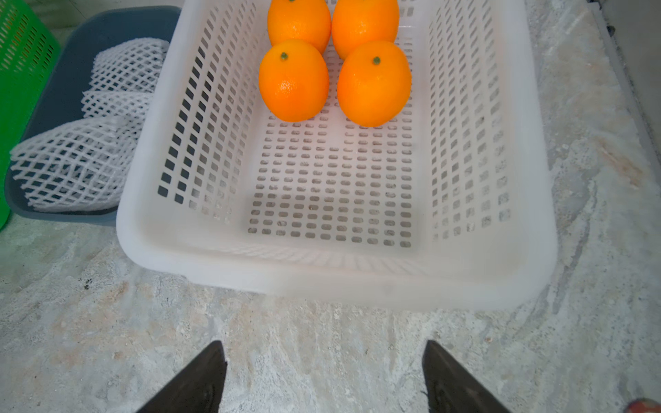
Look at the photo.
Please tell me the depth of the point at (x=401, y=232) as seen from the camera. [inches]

9.3 in

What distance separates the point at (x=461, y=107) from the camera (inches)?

7.9 in

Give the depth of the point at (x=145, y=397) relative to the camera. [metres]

0.227 m

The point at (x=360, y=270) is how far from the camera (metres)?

0.140 m

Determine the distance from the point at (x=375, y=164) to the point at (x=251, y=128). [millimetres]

149 mm

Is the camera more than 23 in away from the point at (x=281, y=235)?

No

